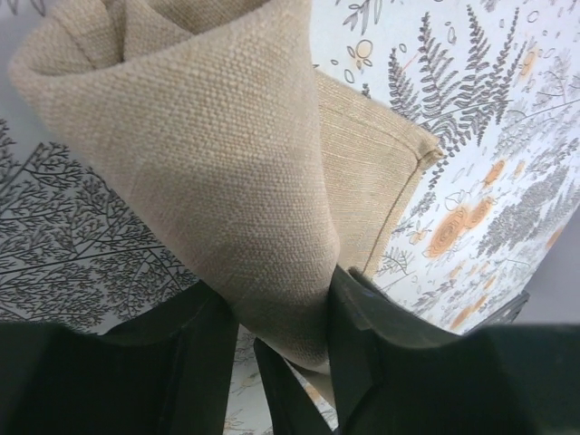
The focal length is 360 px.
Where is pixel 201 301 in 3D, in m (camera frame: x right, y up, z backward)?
(-0.021, -0.021, -0.093)

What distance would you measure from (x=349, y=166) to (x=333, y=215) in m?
0.025

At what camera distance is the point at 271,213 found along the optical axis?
9.5cm

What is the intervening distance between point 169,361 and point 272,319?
0.058 metres

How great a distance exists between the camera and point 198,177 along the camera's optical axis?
83mm

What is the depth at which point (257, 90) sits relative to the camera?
8.0cm

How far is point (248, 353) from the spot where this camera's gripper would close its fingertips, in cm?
7.4

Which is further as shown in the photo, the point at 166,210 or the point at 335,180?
the point at 335,180

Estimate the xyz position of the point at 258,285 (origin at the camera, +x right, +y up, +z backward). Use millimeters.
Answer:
(-7, -19, -106)

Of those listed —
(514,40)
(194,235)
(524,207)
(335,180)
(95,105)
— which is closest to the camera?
(95,105)

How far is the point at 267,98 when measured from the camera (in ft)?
0.271

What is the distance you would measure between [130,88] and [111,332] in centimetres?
5.0

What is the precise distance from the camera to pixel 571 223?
54.2 cm

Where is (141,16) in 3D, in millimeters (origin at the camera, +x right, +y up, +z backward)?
(-33, 48, -82)

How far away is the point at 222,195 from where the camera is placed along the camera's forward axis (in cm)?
8.8

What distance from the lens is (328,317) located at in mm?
126

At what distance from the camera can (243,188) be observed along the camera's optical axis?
0.088m

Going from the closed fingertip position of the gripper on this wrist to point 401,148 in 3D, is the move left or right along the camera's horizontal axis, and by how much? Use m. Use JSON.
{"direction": "right", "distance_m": 0.059}

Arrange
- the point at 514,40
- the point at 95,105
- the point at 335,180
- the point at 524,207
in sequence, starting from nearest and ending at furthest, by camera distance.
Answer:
the point at 95,105, the point at 335,180, the point at 514,40, the point at 524,207

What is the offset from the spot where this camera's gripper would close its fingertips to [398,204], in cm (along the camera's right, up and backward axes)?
(6.5, 2.7, -4.8)

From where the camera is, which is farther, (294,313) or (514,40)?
(514,40)

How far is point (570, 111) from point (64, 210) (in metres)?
0.366

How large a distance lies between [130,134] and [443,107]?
161 millimetres

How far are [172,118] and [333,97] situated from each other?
75 millimetres

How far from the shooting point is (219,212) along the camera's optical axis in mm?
90

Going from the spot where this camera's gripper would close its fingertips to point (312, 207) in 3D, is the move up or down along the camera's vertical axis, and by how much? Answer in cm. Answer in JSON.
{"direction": "up", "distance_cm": 2.2}
